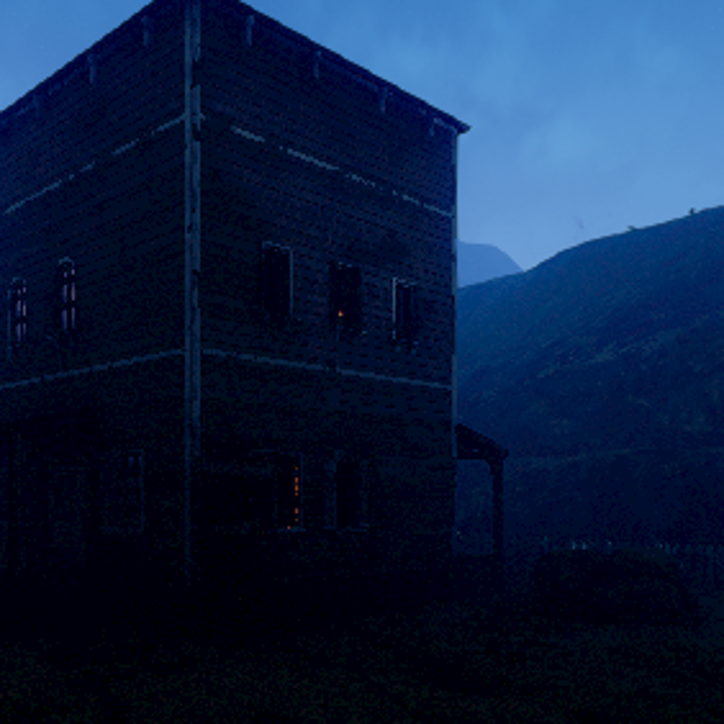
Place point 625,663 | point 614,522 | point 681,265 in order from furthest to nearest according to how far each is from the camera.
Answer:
1. point 681,265
2. point 614,522
3. point 625,663

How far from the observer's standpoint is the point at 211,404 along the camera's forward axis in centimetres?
1406

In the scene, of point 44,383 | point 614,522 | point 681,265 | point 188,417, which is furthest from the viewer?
point 681,265

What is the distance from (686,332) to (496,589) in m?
24.8

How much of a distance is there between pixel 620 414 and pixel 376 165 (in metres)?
22.0

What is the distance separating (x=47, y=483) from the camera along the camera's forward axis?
53.4 ft

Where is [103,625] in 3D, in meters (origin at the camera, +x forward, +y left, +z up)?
(14.00, 4.70, -4.79)

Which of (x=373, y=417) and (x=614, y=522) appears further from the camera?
(x=614, y=522)

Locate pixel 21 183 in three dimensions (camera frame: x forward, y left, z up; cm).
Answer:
(1810, 761, 397)

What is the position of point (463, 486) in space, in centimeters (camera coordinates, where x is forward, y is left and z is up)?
(3550, -412, -536)

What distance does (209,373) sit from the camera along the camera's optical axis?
14.1 meters

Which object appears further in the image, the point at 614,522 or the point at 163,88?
the point at 614,522

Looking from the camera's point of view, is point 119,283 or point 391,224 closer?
point 119,283

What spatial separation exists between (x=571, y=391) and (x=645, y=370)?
3.47 m

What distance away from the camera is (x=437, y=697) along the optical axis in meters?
10.3

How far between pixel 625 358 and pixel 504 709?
32.2 meters

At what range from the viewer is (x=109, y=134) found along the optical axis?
1601 cm

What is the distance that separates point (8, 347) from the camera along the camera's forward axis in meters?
17.6

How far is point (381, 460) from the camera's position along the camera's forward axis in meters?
17.6

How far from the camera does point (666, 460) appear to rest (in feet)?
92.8

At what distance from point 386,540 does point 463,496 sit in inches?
674

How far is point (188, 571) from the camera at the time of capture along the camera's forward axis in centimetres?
1327

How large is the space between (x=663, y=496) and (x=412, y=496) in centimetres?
1189
